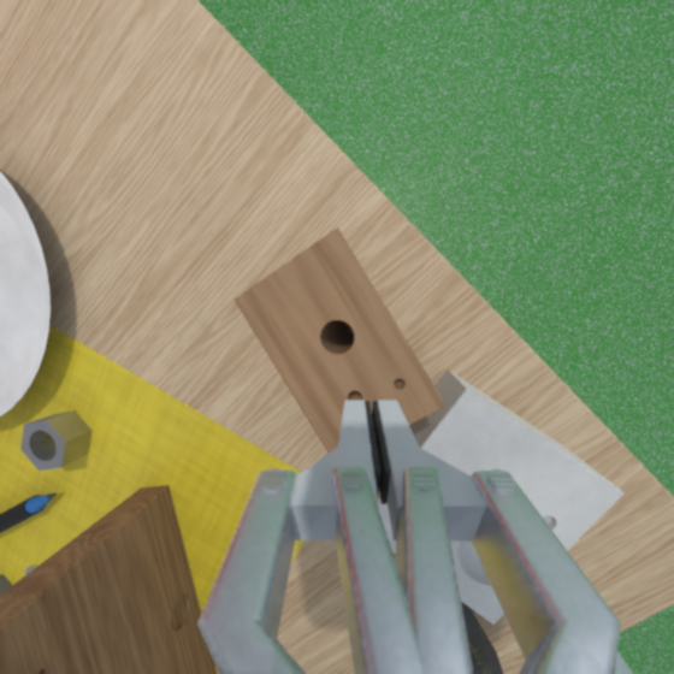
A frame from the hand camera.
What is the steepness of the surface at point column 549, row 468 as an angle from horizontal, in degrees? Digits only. 0
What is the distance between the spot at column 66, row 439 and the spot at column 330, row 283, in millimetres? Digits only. 250
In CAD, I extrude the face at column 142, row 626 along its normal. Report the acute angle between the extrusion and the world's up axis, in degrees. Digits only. 90
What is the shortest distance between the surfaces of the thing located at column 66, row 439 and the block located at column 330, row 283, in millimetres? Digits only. 203
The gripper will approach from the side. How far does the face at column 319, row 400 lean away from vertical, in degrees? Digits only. 90
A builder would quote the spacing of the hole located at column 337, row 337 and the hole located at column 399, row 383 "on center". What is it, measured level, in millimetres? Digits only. 31
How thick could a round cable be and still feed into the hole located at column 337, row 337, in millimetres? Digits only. 14
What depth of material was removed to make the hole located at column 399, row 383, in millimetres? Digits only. 4
